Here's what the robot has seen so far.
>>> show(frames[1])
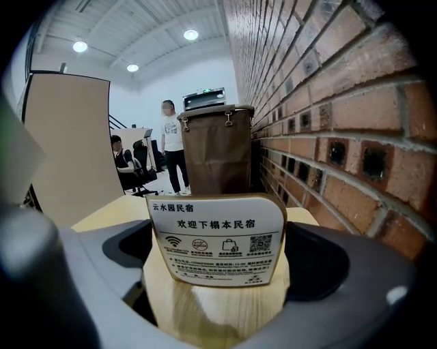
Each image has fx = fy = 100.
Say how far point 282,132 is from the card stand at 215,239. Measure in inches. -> approximately 15.4 in
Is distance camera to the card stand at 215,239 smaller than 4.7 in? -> yep
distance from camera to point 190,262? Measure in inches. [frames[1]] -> approximately 3.0 in
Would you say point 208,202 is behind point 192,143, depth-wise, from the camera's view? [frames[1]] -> nope
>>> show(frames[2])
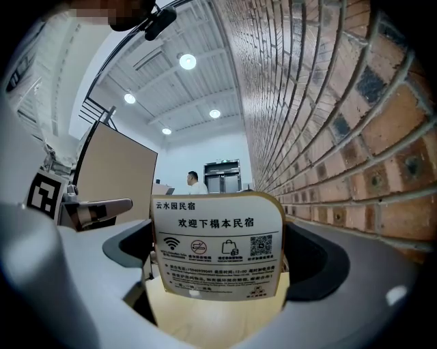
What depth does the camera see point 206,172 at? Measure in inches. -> approximately 202.4 in
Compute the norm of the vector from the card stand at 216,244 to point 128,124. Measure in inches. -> approximately 243.5 in
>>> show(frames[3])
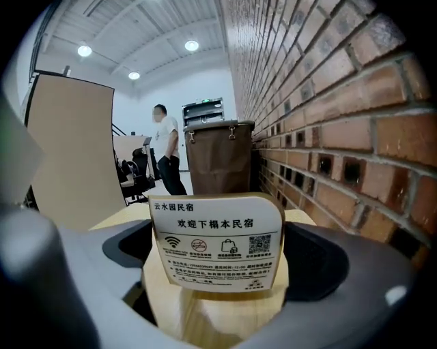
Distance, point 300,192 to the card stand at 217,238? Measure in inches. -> approximately 11.8 in
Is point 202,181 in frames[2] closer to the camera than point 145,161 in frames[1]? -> nope
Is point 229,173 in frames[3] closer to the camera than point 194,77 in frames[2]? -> yep
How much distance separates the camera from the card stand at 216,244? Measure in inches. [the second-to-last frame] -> approximately 2.8 in
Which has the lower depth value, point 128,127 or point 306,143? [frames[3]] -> point 306,143
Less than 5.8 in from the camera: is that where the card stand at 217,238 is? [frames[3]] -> yep
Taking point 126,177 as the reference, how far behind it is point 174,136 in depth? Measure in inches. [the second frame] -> approximately 213.0 in
